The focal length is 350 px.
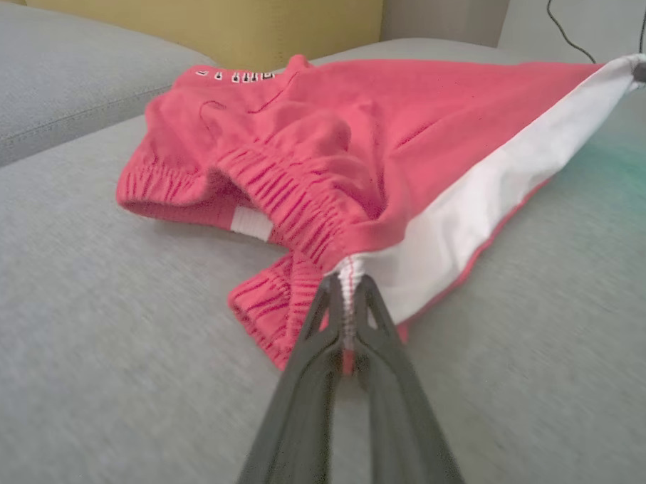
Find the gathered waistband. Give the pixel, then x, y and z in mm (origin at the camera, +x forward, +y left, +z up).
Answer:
[290,191], at (129, 12, 19)

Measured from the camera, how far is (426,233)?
0.522ft

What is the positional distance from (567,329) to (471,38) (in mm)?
632

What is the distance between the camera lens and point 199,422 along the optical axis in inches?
4.60

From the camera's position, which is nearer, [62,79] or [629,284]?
[629,284]

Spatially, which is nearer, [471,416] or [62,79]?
[471,416]

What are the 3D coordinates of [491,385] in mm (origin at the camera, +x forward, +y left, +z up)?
(127, -62, -54)

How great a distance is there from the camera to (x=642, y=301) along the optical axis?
0.16 meters

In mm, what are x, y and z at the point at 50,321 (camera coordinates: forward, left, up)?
(145, 111, -32)

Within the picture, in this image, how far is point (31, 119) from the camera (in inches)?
15.12

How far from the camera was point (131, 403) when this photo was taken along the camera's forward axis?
0.12 metres

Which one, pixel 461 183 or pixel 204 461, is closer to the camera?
pixel 204 461

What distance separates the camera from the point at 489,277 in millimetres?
163

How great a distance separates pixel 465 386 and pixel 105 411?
0.12m

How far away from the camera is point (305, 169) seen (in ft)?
0.45

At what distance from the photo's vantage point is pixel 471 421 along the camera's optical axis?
0.389 ft

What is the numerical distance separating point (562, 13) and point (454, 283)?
800mm

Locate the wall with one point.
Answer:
[602,18]

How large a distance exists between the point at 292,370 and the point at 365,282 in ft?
0.11
